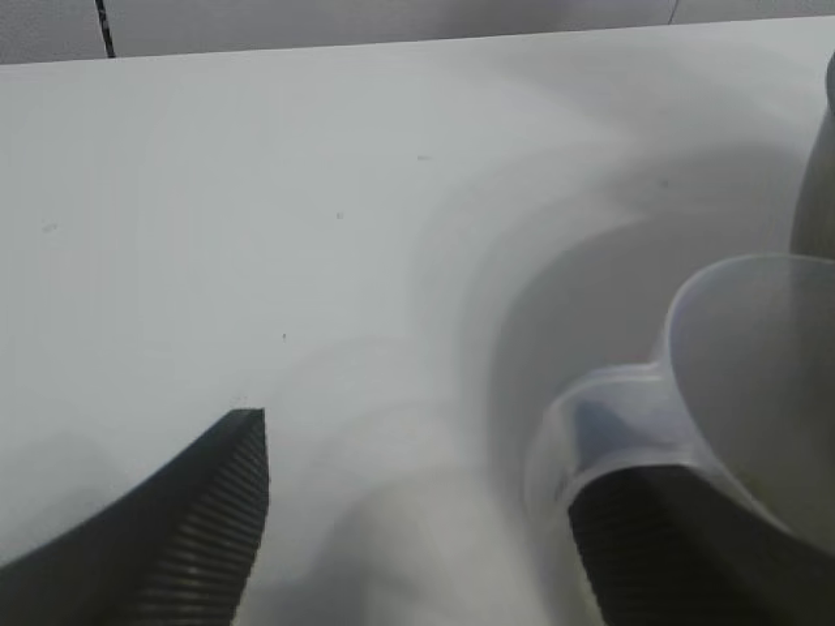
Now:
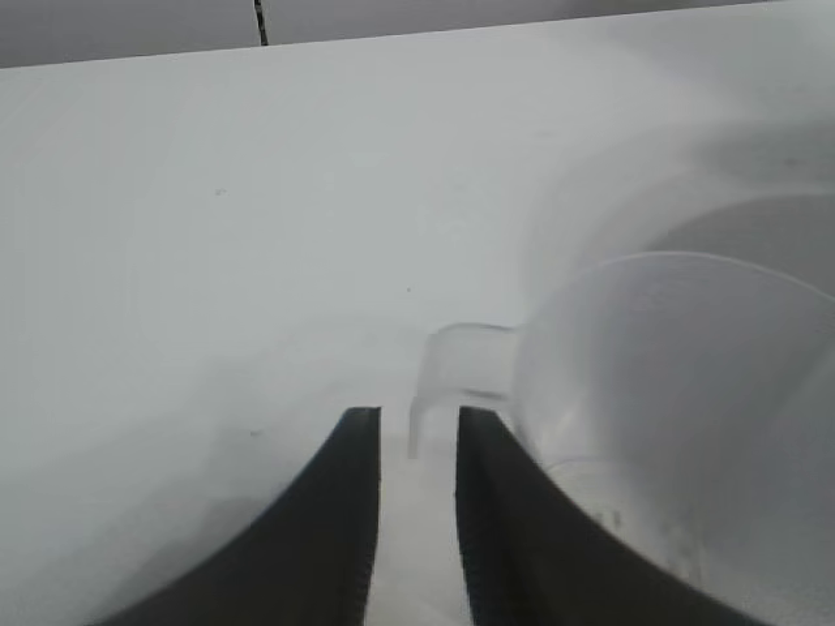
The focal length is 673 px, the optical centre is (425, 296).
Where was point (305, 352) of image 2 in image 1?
[169, 414]
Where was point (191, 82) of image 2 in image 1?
[21, 99]
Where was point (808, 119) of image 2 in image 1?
[679, 143]
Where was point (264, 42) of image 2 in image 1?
[110, 54]
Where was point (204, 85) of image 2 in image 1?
[38, 102]
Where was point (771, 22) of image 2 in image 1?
[636, 50]
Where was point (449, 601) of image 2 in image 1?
out of view
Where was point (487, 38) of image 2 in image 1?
[362, 58]
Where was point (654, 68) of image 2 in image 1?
[532, 92]
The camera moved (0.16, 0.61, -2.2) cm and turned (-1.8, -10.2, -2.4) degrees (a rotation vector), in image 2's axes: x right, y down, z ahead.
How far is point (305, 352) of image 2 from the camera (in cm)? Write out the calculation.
In image 1: (169, 414)
Lens distortion: small
Without the rotation = (169, 414) rotated by (1.8, 10.2, 2.4) degrees = (296, 379)
Disparity in y = 379 - 352 = 27 px
Pixels from centre = 379 - 296 = 83 px
Depth = (focal length * move down - pixels from centre * move ahead) / disparity = (673 * 0.61 - 83 * (-2.2)) / 27 = (410.53 - (-182.6)) / 27 = 593.13 / 27 = 22.0 cm
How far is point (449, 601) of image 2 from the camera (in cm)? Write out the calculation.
In image 1: out of view, so can't triangulate
Depth by eye: about 17.2 cm
